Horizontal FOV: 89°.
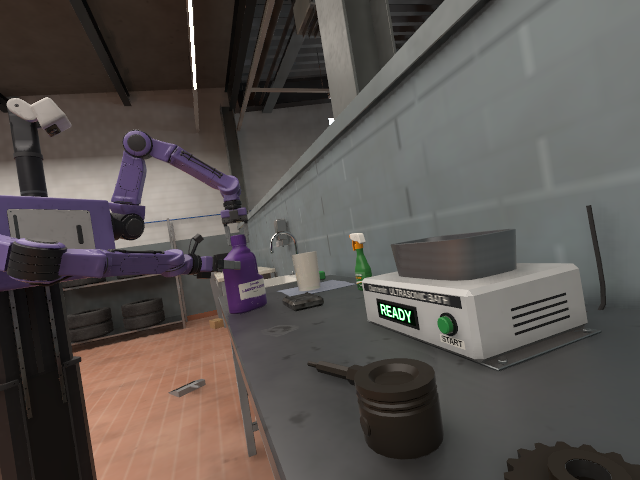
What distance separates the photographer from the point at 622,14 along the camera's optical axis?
557 mm

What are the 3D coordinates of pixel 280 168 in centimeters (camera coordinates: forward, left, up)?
(697.1, 84.8, 153.4)

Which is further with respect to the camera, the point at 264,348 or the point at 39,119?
the point at 39,119

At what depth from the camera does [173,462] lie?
5.975 ft

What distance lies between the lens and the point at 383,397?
30.4 cm

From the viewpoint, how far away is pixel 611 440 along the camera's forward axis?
284 millimetres

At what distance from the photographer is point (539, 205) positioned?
0.740m

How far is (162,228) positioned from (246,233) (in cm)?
558.9

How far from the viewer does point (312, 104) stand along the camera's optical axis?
7.256 meters

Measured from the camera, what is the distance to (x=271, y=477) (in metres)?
1.577

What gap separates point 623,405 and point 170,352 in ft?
15.064

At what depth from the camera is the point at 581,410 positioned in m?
0.331

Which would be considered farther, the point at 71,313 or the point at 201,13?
the point at 71,313

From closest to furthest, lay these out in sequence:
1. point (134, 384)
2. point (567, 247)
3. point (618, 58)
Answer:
point (618, 58), point (567, 247), point (134, 384)

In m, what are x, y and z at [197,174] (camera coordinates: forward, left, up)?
(1.199, 0.452, 0.242)

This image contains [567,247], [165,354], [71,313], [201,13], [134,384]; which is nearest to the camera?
[567,247]

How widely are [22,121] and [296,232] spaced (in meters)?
1.865

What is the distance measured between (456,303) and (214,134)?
270.77 inches

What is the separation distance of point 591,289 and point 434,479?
61.3 centimetres

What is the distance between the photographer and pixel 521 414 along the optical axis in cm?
34.0

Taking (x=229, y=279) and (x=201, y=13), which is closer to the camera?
(x=229, y=279)

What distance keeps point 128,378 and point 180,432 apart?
166.5cm

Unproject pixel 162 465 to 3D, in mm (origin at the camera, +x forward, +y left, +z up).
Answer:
(1810, 877, -1256)
